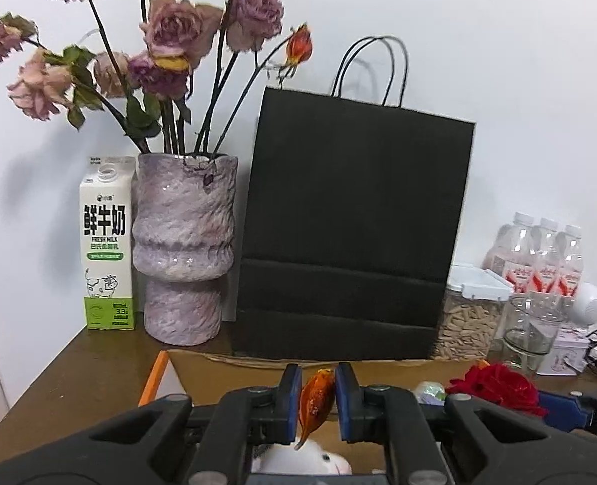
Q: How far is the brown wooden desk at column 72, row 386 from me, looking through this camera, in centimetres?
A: 34.0
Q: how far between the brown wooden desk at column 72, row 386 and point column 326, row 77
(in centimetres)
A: 50.9
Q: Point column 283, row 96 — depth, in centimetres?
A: 40.6
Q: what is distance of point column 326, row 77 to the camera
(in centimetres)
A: 49.4
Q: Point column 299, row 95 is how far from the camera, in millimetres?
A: 407
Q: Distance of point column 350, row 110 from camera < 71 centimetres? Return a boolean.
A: True
